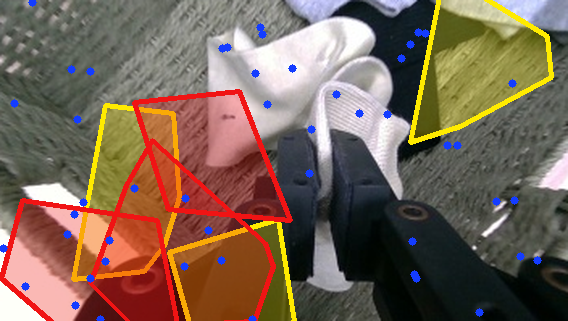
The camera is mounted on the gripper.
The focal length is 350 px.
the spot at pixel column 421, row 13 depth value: 8.4 inches
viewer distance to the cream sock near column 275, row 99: 7.2 inches
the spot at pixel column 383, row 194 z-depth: 3.3 inches
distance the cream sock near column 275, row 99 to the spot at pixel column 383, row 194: 4.3 inches
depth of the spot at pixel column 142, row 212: 7.7 inches
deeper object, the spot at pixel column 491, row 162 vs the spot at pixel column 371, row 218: the spot at pixel column 491, row 162
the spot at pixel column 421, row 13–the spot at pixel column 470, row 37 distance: 1.4 inches
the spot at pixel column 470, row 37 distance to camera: 8.6 inches
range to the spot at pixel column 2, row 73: 8.0 inches
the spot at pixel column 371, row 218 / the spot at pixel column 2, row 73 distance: 9.0 inches
